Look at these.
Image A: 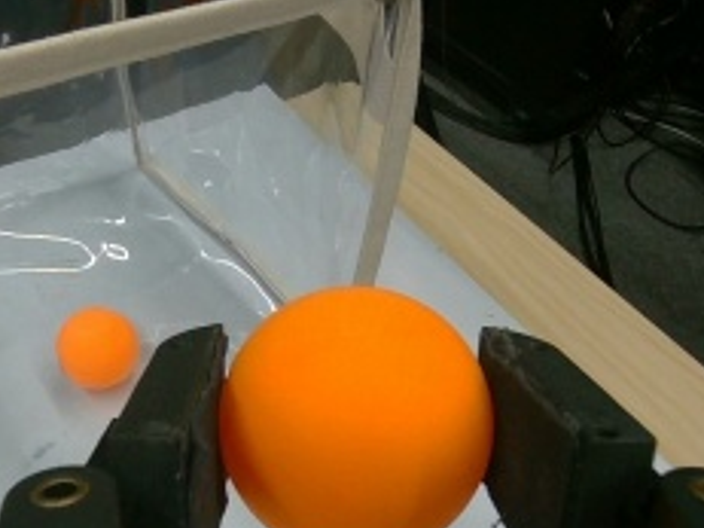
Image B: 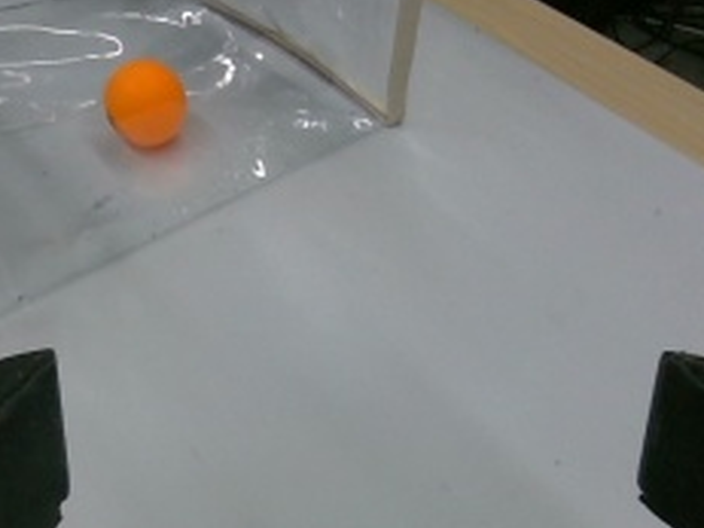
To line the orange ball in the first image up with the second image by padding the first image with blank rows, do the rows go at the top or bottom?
bottom

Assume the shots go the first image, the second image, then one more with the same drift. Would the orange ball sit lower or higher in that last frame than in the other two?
higher

